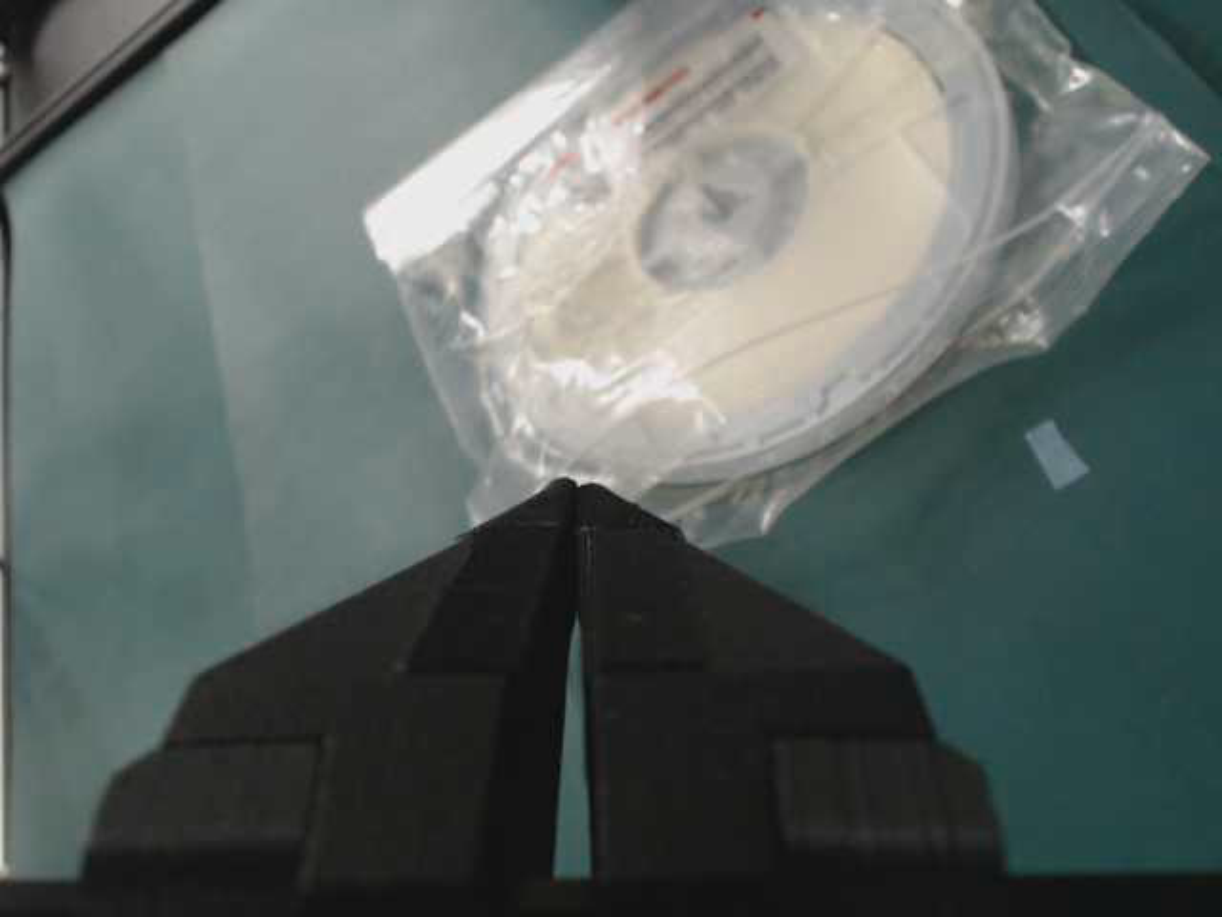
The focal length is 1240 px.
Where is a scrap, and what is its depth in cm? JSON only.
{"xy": [1054, 453], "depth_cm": 30.1}
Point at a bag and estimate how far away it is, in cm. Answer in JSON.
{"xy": [1070, 172], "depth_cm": 32.5}
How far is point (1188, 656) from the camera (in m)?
0.27
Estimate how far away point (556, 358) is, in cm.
39.3
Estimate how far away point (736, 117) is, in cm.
39.2
